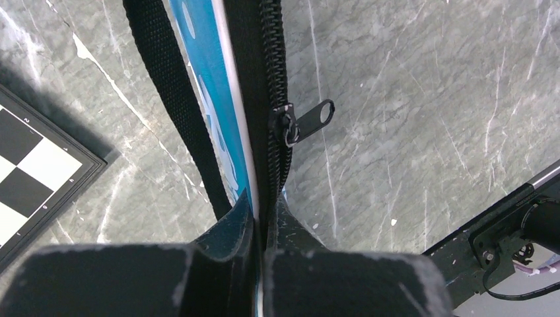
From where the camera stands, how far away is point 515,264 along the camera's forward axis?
433 millimetres

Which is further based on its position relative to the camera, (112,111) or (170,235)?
(170,235)

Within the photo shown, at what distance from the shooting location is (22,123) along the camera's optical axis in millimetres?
237

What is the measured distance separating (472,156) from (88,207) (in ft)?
1.494

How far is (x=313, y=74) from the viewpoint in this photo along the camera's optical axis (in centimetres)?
29.7

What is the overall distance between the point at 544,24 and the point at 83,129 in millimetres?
523

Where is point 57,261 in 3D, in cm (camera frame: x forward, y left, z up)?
(3.3, 2.6, -1.2)

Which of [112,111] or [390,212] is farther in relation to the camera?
[390,212]

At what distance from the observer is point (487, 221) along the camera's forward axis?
0.401 metres

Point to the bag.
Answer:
[211, 79]

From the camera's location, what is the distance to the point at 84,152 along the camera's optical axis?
0.254 metres

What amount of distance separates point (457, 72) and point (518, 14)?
0.094 metres

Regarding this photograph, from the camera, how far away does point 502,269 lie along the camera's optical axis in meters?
0.426

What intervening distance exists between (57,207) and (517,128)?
0.536 meters

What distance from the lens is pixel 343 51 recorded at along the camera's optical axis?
0.297m

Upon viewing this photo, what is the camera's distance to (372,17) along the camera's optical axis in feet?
0.964

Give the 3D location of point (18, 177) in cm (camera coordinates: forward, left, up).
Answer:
(24.7, 22.8, -1.6)

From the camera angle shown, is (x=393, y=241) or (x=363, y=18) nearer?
(x=363, y=18)
